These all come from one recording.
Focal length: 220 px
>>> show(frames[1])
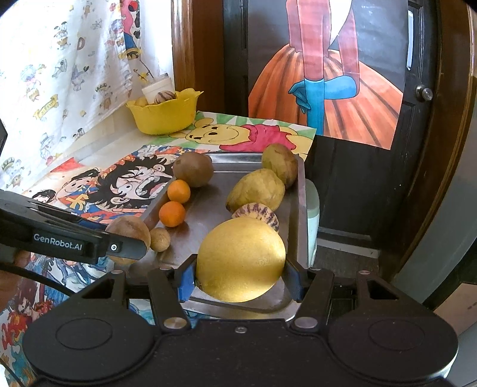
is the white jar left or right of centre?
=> Left
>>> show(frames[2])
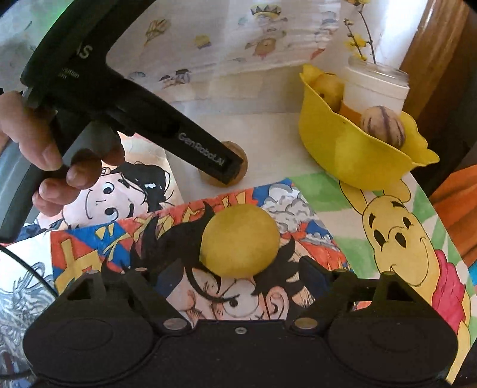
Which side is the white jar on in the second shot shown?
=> Right
